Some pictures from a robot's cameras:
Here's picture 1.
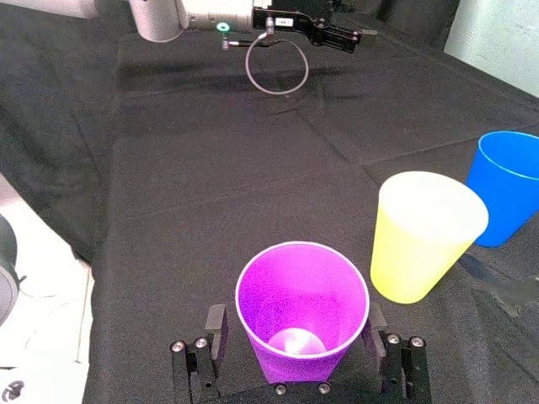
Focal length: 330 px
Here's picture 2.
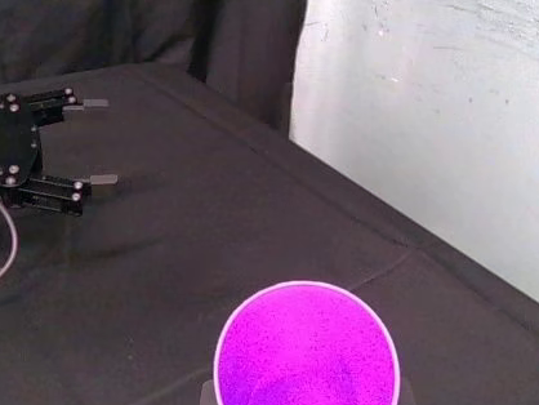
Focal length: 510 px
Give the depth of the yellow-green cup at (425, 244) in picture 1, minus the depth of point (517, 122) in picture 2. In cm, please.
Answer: -48.7 centimeters.
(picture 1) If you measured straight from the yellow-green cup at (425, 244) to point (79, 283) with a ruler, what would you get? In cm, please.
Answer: About 114.2 centimeters.
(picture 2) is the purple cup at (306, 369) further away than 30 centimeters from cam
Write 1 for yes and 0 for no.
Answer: 0
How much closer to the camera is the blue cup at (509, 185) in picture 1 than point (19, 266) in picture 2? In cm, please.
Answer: 19.5 centimeters.
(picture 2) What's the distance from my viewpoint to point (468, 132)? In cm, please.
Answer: About 74.1 centimeters.
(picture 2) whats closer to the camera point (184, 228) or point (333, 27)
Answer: Point (184, 228).
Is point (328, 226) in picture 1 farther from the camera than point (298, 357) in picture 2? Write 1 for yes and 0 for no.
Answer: 1
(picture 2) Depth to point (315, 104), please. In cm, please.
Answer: About 102.6 centimeters.
